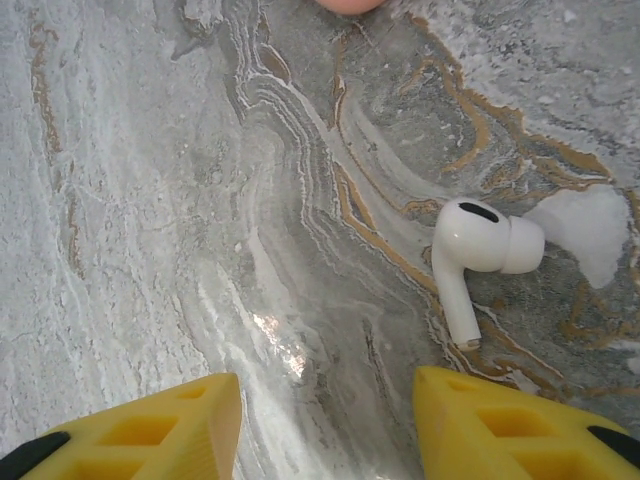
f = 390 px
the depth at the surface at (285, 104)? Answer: 0.116 m
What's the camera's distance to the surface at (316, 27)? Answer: 0.113 m
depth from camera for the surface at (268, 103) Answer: 0.119 m
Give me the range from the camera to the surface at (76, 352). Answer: 0.148 m
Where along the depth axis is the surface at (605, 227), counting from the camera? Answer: 0.082 m
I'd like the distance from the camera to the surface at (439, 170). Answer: 0.097 m
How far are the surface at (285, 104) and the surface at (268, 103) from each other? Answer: 0.006 m
